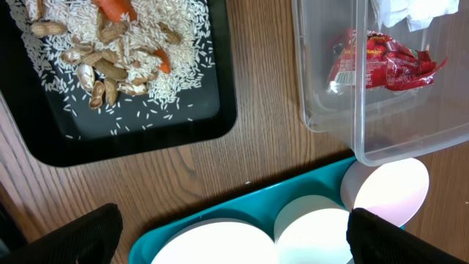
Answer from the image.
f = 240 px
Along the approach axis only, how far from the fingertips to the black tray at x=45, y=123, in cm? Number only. 13.1
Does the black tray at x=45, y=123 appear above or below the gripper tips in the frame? above
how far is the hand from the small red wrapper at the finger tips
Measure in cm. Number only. 29.7
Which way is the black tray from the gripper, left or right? left
